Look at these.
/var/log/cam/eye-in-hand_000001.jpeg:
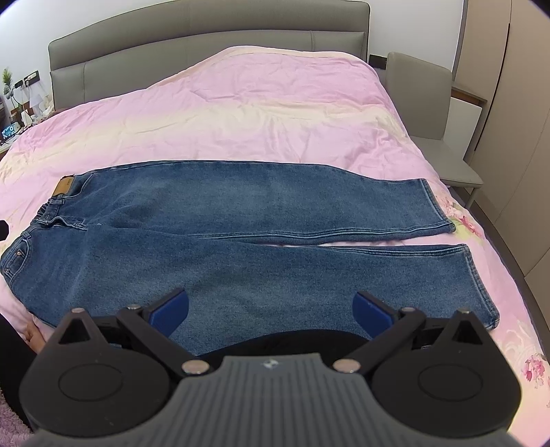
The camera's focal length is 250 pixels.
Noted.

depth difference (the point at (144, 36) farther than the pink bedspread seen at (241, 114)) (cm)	21.0
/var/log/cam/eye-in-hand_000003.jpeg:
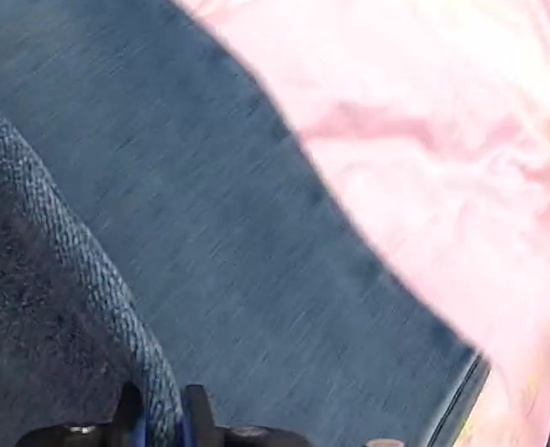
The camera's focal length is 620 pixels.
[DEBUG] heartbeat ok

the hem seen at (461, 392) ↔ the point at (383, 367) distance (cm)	5.7
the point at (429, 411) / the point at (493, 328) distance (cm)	9.5
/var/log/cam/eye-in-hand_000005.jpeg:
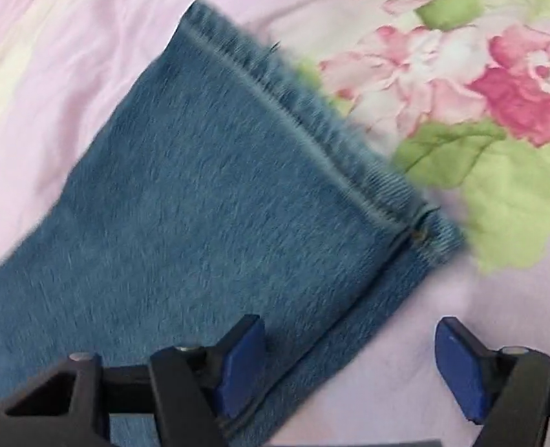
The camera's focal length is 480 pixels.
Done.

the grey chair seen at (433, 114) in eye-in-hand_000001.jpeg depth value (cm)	104.5
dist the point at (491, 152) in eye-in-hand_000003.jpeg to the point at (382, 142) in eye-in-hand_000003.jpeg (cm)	12.2
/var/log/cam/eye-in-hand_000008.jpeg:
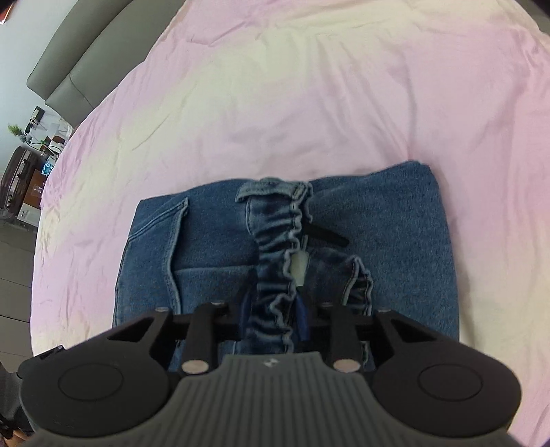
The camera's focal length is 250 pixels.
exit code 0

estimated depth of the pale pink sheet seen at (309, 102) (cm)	28.6
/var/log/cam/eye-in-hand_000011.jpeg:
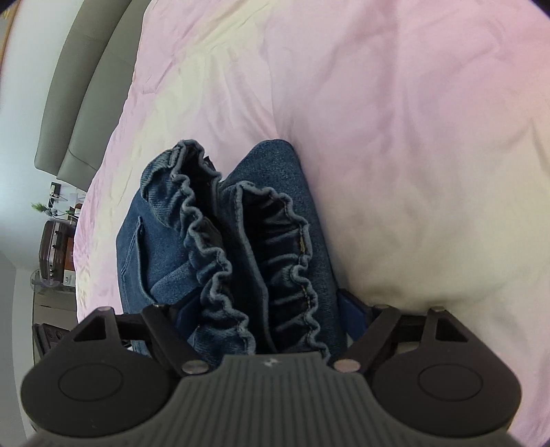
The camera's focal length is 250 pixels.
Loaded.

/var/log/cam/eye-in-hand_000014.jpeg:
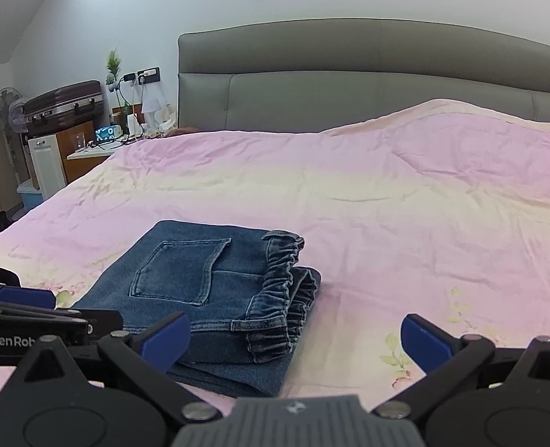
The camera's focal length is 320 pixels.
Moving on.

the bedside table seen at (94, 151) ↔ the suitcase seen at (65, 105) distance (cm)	42.3
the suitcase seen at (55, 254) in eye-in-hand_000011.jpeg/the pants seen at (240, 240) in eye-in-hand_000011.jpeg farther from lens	suitcase
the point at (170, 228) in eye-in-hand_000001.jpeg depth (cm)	43.3
